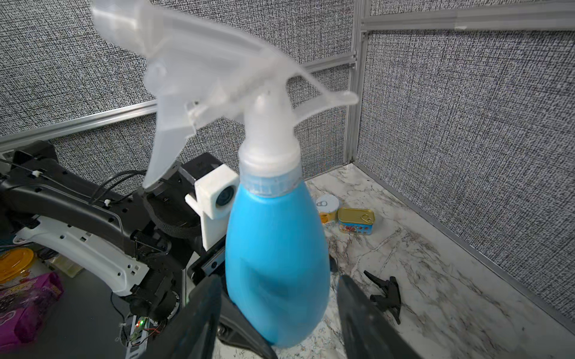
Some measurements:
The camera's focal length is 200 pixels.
Should the gripper go up or down in the onboard camera view so it's aimed squarely at the translucent nozzle near (214,72)? Up
Along the tool's pointing axis, how far past the tip is the translucent nozzle near (214,72)? No need to be exact. 2 centimetres
Quick one: is the translucent nozzle near (214,72) leftward of the tool tip? Yes
